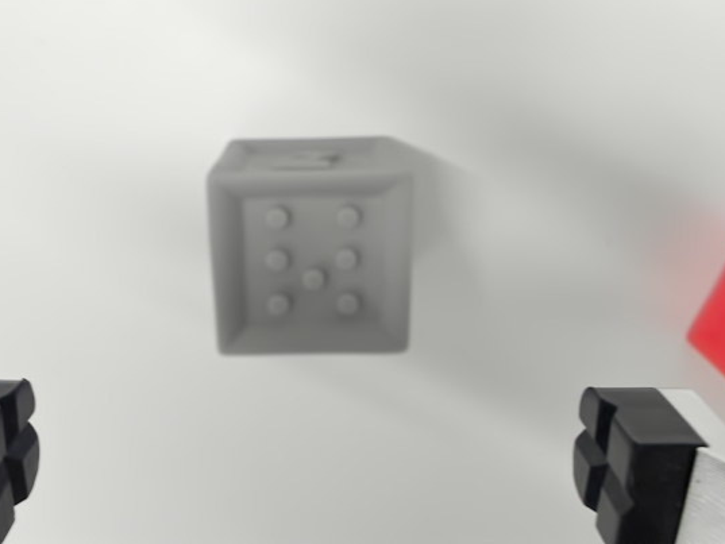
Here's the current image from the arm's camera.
Side to side, the width of the grey cube at (308, 213) is about 5.4 cm.
